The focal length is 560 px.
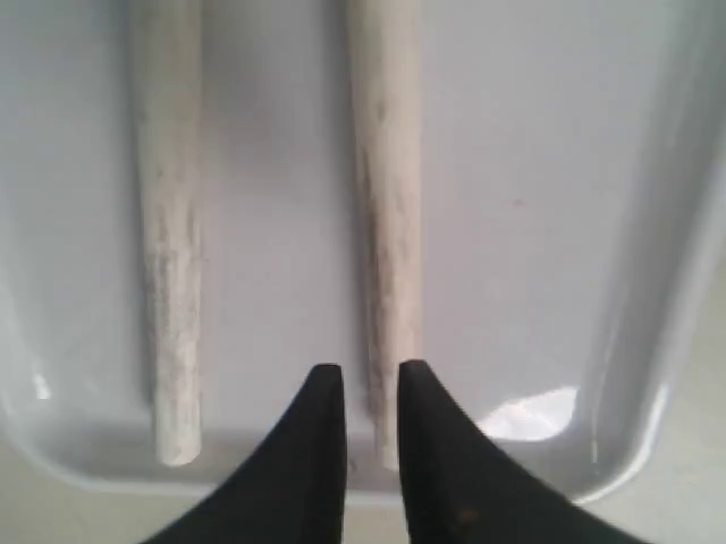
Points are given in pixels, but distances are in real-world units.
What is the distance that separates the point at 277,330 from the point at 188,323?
0.080 feet

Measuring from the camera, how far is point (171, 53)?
12.5 centimetres

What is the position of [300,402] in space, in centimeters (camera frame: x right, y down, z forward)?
(-1.1, 2.7, 9.8)

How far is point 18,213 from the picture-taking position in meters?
0.148

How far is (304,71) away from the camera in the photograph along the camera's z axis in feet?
0.416

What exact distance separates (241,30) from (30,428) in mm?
139

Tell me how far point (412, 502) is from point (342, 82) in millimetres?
89

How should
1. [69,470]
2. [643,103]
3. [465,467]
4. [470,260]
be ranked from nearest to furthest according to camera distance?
[465,467], [643,103], [470,260], [69,470]

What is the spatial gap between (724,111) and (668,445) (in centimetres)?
10.1

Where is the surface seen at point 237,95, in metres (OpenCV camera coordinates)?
(-0.029, -0.036, 0.131)

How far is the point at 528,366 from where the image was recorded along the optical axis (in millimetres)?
160

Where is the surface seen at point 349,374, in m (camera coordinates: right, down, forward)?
(-0.003, 0.037, 0.164)

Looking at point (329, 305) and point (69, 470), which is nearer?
point (329, 305)

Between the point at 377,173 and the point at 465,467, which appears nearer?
the point at 465,467

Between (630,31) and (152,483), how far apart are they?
181 millimetres

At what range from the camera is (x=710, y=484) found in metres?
0.175

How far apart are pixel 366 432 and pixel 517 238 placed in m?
0.077

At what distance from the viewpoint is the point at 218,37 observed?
0.410ft

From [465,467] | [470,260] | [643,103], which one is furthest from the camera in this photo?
[470,260]

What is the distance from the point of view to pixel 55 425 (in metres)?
0.177

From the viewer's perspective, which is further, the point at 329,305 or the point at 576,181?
the point at 329,305

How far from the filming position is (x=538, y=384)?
0.532 ft

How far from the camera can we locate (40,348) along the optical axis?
0.166 meters
